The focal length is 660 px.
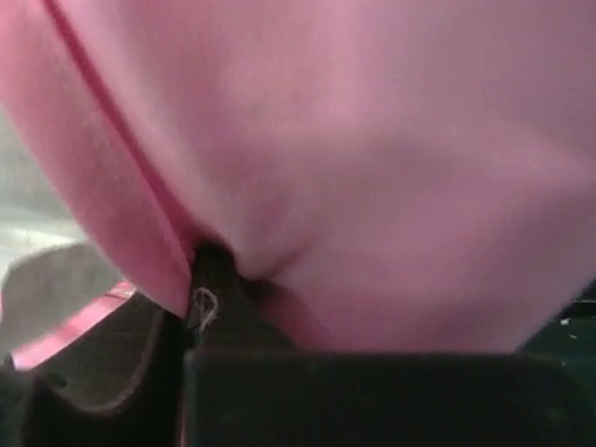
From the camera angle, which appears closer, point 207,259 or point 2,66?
point 2,66

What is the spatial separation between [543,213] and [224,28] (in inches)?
2.80

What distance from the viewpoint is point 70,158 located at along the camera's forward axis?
0.111 m

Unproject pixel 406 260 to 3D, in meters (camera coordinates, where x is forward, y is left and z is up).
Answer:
(0.126, -0.020, -0.007)

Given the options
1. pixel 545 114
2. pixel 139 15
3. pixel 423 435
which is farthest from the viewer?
pixel 545 114

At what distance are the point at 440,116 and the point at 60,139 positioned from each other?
2.68 inches

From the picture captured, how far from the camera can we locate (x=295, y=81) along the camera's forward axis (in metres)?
0.114

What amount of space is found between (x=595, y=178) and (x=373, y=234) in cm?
4.8

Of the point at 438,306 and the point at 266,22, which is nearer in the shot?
the point at 266,22

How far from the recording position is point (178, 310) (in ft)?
0.335

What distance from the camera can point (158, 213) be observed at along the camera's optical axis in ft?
0.394

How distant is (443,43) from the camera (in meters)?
0.117

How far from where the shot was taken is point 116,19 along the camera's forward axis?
0.341ft

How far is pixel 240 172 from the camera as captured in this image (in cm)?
11.7

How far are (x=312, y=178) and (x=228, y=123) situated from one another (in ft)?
0.059

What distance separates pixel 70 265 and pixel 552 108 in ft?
0.335

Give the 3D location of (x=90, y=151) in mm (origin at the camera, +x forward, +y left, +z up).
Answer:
(112, 36, 13)

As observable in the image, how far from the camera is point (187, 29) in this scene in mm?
107

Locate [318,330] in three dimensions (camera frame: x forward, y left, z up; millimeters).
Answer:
(129, -4, -20)

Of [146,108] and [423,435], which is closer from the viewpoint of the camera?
[423,435]

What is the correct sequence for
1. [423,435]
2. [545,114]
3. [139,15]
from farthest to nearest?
[545,114] → [139,15] → [423,435]

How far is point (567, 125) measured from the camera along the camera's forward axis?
5.15 inches

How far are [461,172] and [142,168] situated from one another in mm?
59
